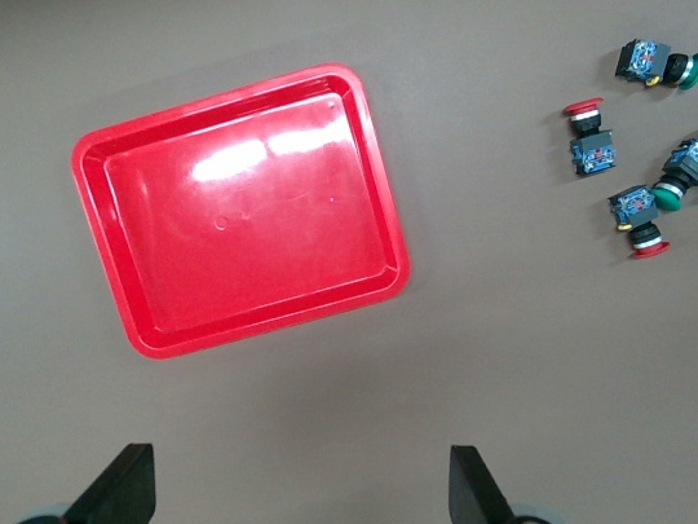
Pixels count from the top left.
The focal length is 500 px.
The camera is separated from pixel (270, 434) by 24.0 inches.
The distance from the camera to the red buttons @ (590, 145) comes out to 21.7 inches.
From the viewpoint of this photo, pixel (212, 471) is 24.1 inches away.
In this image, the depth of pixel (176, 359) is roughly 23.4 inches.
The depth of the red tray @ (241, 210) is 22.6 inches.
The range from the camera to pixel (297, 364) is 23.6 inches.
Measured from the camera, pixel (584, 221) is 23.1 inches away.
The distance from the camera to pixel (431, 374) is 23.7 inches.
